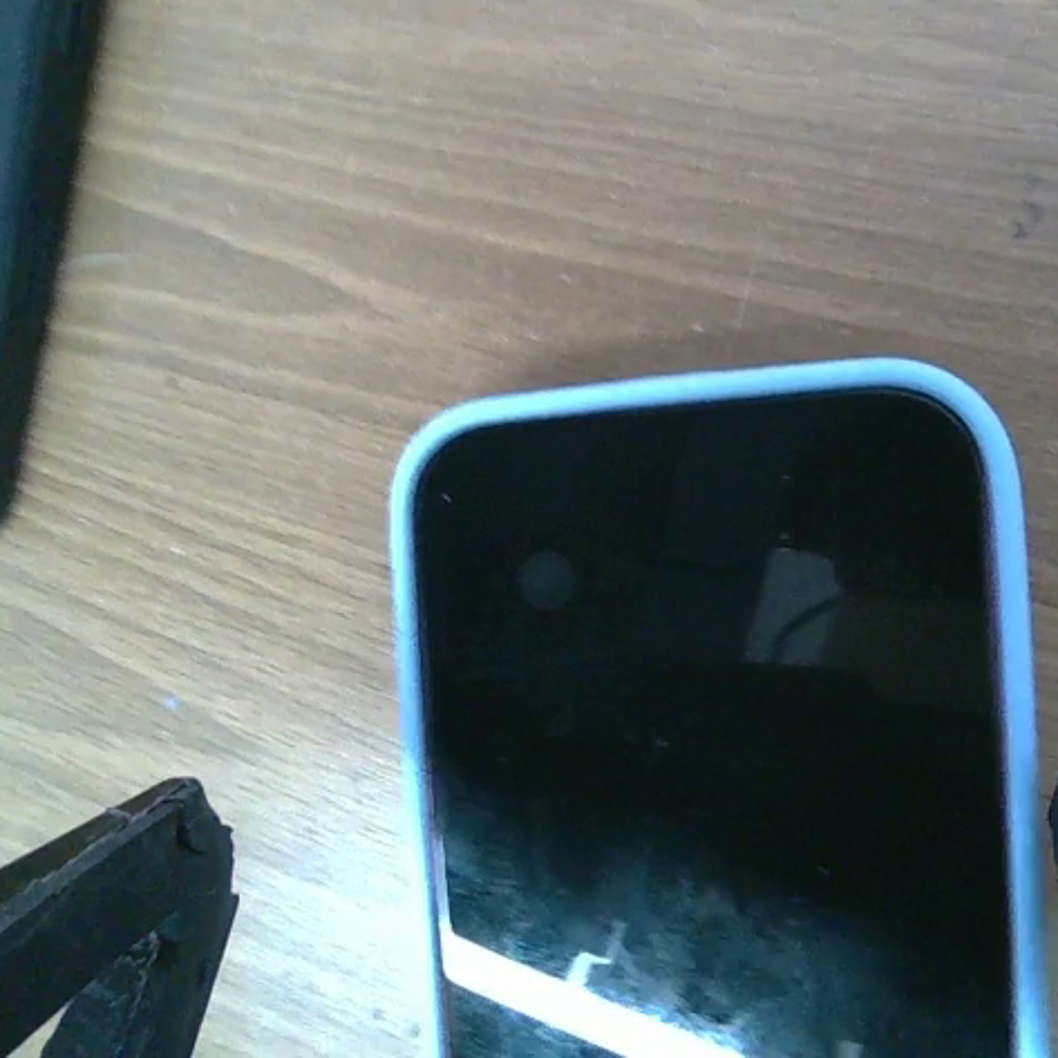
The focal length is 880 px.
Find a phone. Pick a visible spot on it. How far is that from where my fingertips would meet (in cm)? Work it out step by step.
Where the fingertips would meet: at (641, 825), depth: about 9.6 cm
Phone: at (714, 609), depth: about 10.3 cm
Forward = object depth - fingertip depth = 10.3 - 9.6 = 0.7 cm
Right of the fingertips: about 0.9 cm
Down from the fingertips: about -2.3 cm
Distance = sqrt(forward^2 + right^2 + down^2) = sqrt(0.7^2 + 0.9^2 + (-2.3)^2) = 2.6 cm
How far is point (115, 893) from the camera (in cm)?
7.5
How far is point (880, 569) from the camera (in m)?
0.097
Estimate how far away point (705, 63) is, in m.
0.112
